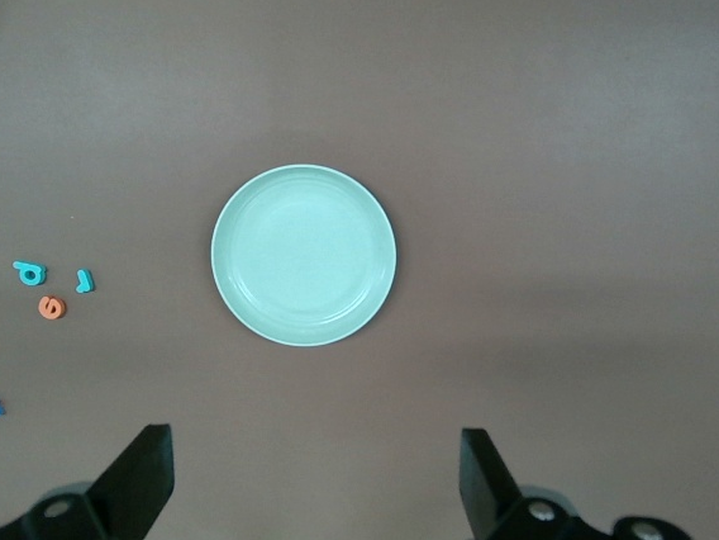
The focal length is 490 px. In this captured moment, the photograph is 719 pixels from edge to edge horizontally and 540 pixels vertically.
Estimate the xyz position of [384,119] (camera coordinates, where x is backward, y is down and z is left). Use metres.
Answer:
(-0.525, -0.162, -0.026)

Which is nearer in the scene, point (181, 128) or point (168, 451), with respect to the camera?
point (168, 451)

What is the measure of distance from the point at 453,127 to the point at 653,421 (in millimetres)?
429

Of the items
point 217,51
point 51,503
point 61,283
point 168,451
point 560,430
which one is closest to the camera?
point 51,503

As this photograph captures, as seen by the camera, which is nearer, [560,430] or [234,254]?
[234,254]

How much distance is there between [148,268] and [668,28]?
62.2 centimetres

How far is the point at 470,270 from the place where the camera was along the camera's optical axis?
0.558 m

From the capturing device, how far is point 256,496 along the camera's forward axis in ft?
2.010

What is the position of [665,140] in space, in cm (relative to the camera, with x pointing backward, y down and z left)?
(-53.3, -14.2, -33.4)

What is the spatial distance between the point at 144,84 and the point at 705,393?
29.01 inches

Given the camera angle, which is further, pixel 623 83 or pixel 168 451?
pixel 623 83

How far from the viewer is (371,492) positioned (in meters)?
0.613

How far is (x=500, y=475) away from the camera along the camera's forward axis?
12.0 centimetres

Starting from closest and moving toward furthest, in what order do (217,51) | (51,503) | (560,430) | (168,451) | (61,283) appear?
(51,503) < (168,451) < (217,51) < (61,283) < (560,430)

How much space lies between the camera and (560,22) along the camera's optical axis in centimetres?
50.8

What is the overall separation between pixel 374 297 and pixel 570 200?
0.243 m

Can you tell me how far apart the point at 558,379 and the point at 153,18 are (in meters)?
0.606

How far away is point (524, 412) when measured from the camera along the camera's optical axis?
593mm

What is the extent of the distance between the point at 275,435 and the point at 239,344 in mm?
122

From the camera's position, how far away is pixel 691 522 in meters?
0.623

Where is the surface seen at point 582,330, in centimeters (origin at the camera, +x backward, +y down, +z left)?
(-57.4, 7.0, -26.0)

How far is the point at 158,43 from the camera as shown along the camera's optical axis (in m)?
0.507

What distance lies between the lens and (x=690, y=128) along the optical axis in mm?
531
